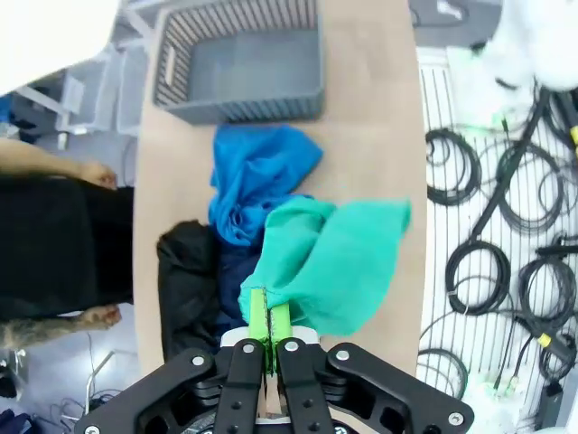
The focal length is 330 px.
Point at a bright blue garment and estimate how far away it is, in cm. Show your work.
Pixel: (262, 162)
Edge pixels: (210, 223), (282, 126)
Apparent size = √((282 − 210)² + (223 − 126)²) = 121 px
Real size ≈ 21.5 cm
Depth = focal length × real size ÷ apparent size = 330 × 21.5 ÷ 121 = 58.6 cm
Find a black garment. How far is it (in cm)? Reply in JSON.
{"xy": [65, 228], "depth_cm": 59.9}
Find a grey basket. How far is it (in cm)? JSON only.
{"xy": [241, 61], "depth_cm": 63.0}
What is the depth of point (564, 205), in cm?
63.1
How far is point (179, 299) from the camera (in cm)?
51.4
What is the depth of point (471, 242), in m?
0.672
